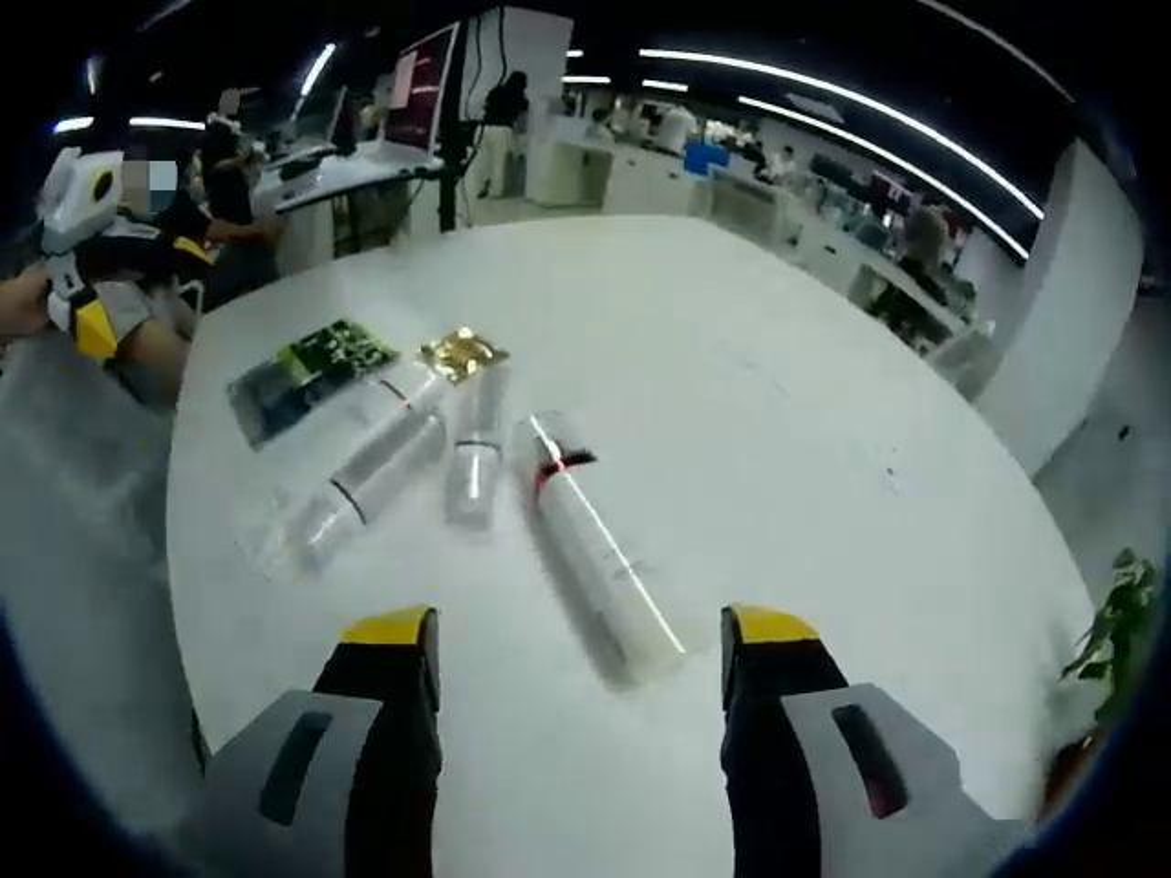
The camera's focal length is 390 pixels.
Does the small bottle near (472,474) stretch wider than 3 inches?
no
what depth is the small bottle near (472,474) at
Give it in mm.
223 millimetres or so.
